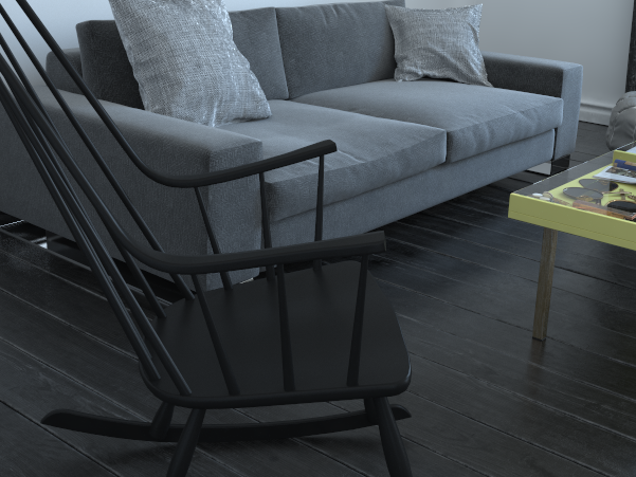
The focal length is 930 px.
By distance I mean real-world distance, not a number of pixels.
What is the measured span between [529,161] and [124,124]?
1945mm

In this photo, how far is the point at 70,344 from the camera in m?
2.40

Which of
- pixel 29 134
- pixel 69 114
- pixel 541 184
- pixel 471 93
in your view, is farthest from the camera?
pixel 541 184

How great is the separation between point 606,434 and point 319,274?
2.50 feet

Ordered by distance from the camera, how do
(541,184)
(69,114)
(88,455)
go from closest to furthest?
1. (69,114)
2. (88,455)
3. (541,184)

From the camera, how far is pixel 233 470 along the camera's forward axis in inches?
76.1

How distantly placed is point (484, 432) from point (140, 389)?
78cm

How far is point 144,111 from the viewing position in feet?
9.13

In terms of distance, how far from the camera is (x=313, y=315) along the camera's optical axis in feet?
5.69

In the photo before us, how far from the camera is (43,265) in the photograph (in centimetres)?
287

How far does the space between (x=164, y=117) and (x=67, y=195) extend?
1317mm

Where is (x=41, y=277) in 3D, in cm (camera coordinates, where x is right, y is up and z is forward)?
(-83, -12, 278)

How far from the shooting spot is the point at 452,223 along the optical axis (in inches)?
137

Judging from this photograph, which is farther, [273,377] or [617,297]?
[617,297]

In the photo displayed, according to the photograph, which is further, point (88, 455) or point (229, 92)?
point (229, 92)

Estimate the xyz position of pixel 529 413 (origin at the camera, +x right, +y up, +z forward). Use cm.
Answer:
(48, -39, 222)

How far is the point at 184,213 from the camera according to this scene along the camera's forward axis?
2.50 meters

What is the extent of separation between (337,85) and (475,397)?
198 centimetres

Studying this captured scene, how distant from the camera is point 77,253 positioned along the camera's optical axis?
297cm

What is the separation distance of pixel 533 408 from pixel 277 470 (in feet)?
2.14

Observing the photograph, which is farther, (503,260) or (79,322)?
(503,260)

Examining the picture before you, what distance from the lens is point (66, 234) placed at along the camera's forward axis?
9.41ft

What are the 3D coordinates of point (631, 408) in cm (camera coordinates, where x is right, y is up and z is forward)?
(72, -39, 227)
